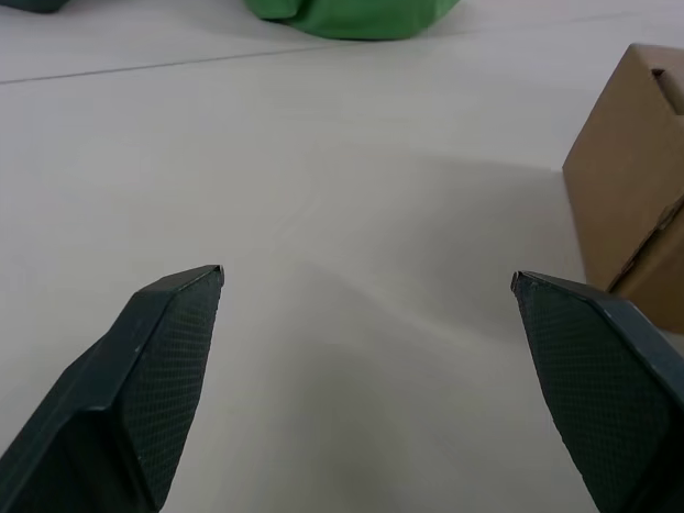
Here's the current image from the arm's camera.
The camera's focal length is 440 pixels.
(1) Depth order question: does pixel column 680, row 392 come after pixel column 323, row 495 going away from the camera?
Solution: Nope
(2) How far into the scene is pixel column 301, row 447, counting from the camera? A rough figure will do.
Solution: 103 mm
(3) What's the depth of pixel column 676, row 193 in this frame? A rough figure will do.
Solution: 117 mm
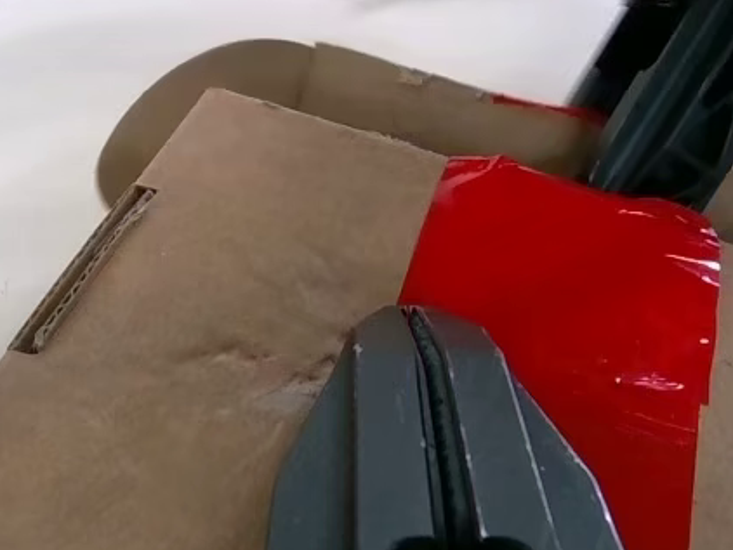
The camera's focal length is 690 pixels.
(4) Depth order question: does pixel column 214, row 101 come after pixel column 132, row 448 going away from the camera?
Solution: Yep
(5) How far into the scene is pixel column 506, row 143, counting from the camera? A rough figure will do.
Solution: 148 mm
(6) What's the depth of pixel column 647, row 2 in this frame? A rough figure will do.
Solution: 152 mm
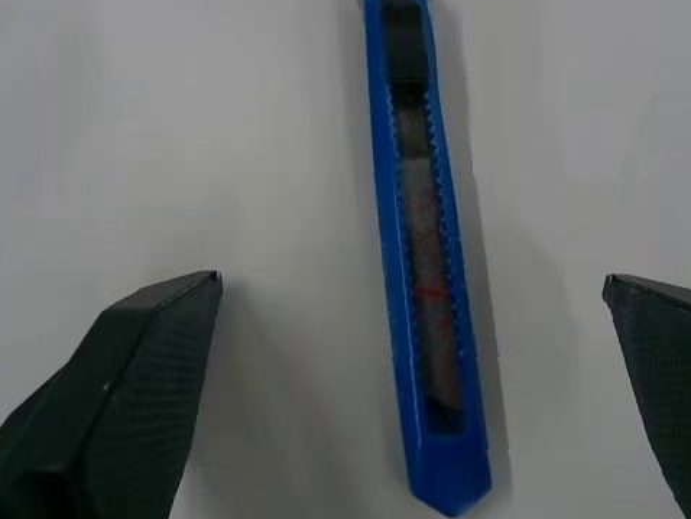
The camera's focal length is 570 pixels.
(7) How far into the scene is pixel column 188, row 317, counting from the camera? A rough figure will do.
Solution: 89 mm
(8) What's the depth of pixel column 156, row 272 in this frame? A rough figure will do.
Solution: 104 mm
